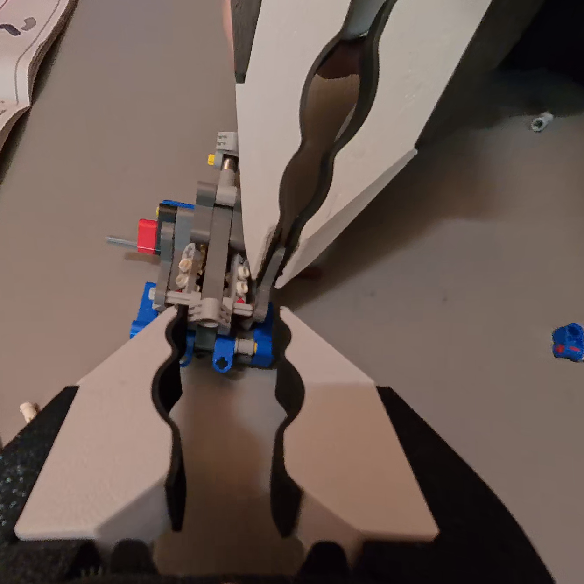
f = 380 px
distance camera to pixel (71, 318):
16.3 cm
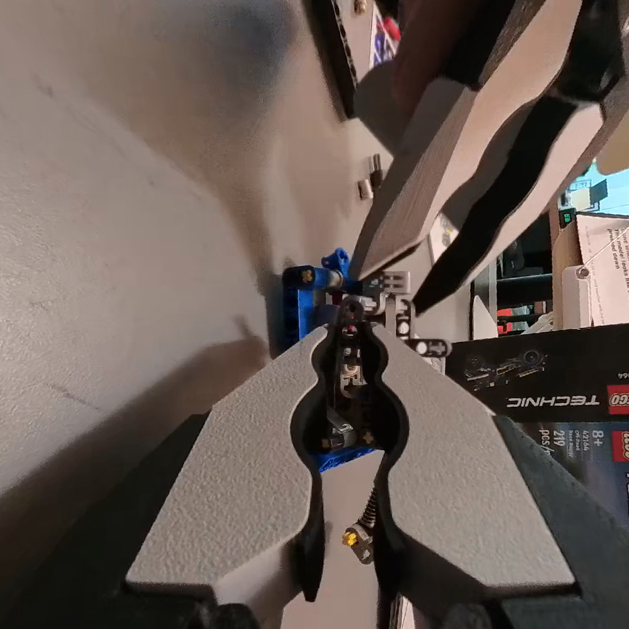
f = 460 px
distance camera to pixel (590, 511):
6.7 cm
